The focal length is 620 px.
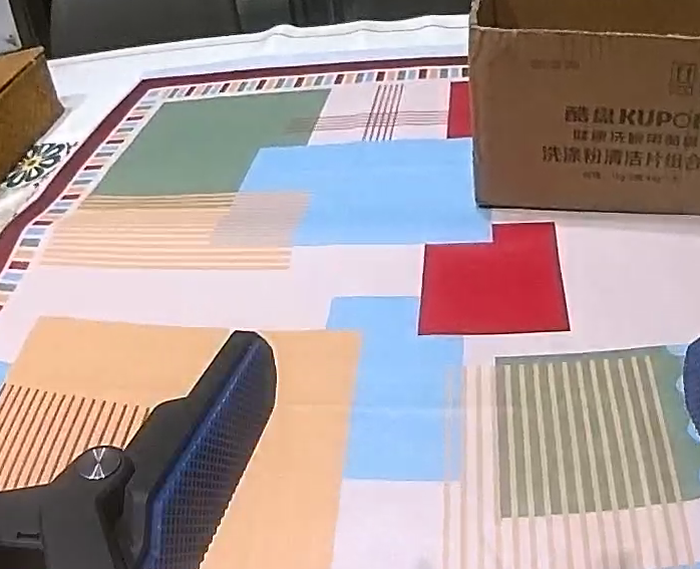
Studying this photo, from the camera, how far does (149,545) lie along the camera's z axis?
7.5 centimetres

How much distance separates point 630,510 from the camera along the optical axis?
276 millimetres

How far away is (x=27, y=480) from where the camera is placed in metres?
0.35

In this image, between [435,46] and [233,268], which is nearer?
[233,268]

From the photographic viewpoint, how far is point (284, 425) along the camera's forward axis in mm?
356

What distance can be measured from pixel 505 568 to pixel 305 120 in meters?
0.48

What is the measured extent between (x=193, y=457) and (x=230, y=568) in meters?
0.24

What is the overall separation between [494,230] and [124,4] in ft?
2.70

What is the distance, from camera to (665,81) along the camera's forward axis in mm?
345

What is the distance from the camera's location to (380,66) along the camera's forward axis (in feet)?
2.27

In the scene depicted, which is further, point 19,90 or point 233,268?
point 19,90

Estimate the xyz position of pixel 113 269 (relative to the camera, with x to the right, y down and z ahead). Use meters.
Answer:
(-0.197, -0.006, 0.489)

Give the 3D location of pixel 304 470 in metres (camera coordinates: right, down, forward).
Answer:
(-0.028, 0.103, 0.333)

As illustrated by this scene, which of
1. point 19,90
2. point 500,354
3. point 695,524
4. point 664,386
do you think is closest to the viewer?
point 695,524

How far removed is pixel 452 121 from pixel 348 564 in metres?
0.43

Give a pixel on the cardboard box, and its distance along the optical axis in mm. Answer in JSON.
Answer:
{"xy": [633, 115], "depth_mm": 371}

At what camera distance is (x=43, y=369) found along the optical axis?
418 mm

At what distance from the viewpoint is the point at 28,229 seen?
21.76 inches
